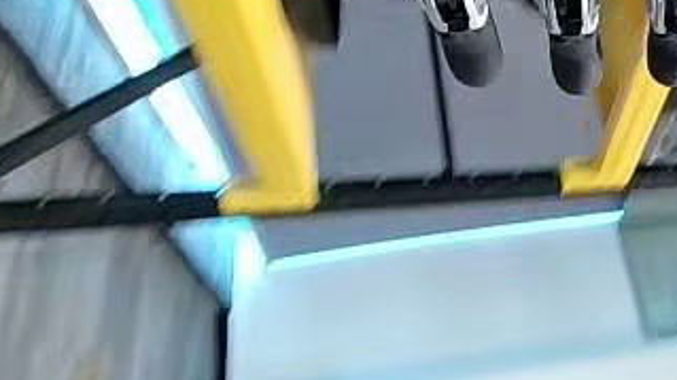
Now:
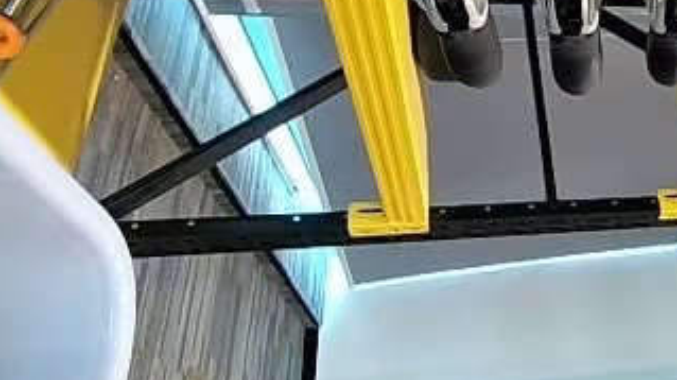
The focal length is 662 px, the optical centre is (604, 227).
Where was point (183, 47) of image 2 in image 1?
[52, 12]
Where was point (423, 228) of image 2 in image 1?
[309, 200]
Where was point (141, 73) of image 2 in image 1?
[1, 40]
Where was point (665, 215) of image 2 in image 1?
[569, 186]
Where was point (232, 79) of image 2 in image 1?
[113, 46]
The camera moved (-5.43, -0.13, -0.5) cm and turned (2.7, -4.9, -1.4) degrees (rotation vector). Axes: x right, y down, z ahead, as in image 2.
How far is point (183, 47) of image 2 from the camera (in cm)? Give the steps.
Same point in image 1: (52, 12)
Lens distortion: small
Corrected for the turn = (52, 12) rotated by (-2.7, 4.9, 1.4) degrees = (153, 47)
Shift in x = 153 − 183 = -30 px
Pixels from centre = 153 − 604 = -451 px
Depth = (focal length × move right − pixels from centre × move ahead) / shift = (662 × (-5.43) − (-451) × (-0.5)) / (-30) = (-3594.66 − 225.5) / (-30) = -3820.16 / (-30) = 127.3 cm
